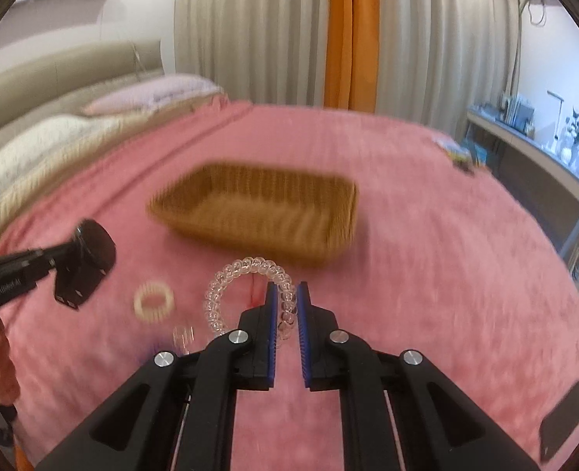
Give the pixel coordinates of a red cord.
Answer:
[255, 293]

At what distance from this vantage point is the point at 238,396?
17.5 cm

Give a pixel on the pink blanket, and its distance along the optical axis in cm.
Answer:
[425,272], 29.1 cm

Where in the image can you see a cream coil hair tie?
(153, 300)

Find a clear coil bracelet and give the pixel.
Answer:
(245, 270)

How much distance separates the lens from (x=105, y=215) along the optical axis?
0.39 meters

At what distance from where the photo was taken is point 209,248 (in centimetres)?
32.4

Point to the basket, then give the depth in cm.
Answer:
(257, 221), 36.6 cm

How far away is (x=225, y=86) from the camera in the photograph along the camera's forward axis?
1.75 m

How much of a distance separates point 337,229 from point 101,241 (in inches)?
10.68

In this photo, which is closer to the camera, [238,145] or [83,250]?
[83,250]

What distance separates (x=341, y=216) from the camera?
0.33 m

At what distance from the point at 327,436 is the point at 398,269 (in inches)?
8.84

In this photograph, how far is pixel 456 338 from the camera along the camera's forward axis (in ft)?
0.68

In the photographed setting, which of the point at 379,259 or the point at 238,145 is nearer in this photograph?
the point at 379,259

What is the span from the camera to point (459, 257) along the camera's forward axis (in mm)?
312

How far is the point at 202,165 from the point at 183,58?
2.09 metres

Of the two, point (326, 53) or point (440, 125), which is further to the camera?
point (440, 125)

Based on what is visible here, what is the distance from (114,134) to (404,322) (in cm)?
88.9

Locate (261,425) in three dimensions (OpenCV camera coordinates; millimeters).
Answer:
(-23, 160, 155)

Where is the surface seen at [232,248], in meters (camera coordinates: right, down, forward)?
(-0.073, 0.017, 0.303)

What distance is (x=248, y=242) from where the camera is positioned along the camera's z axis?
0.26 metres
